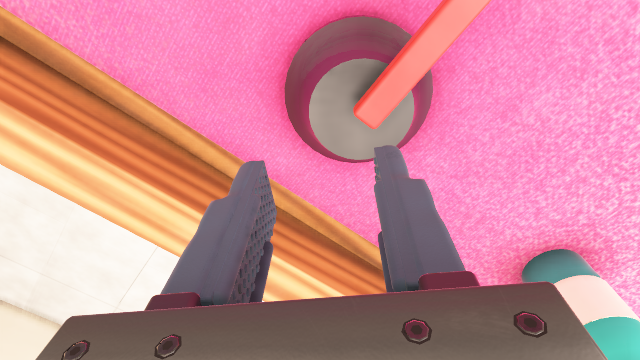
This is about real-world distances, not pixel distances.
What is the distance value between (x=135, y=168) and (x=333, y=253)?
0.604 ft

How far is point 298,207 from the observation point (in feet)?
1.080

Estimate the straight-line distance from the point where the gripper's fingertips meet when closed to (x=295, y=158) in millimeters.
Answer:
146

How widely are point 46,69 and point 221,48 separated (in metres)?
0.138

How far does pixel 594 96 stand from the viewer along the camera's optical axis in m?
0.263

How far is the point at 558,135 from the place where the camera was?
0.279 metres

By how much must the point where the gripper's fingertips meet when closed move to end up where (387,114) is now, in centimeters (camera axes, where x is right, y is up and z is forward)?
(3.9, 3.9, 5.4)

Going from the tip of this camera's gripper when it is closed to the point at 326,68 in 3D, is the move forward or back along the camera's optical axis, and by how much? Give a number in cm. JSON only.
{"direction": "forward", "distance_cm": 6.4}

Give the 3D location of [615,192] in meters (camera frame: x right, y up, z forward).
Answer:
(0.255, -0.011, 0.303)

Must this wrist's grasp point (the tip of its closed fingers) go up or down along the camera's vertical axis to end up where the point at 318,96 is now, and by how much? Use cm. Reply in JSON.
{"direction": "up", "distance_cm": 5.4}

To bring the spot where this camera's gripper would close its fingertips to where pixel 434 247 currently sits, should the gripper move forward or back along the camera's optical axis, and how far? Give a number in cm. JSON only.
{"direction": "back", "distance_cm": 6.6}

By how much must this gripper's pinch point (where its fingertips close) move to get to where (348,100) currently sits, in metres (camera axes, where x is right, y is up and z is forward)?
(0.017, 0.051, 0.070)

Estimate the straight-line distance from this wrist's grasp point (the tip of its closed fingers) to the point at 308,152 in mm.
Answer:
143

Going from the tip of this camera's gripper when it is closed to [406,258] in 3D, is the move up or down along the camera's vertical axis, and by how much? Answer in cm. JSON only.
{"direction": "down", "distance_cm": 1.9}

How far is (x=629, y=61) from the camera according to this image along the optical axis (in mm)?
250

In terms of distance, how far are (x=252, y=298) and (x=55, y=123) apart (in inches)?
8.39

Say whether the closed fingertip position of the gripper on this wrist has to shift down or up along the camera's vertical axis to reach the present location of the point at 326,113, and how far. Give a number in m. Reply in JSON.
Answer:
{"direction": "up", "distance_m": 0.044}

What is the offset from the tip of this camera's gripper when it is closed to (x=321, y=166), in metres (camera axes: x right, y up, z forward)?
(0.000, 0.012, 0.146)

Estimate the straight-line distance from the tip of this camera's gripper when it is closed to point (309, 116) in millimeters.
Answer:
88

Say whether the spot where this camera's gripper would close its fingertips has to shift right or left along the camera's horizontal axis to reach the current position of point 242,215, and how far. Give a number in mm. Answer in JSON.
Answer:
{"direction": "left", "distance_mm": 26}
